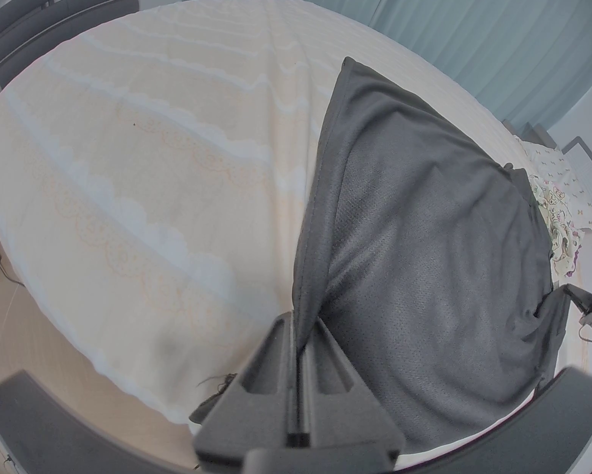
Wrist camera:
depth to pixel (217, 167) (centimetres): 11
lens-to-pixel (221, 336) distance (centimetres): 8
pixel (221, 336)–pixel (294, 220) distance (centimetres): 7
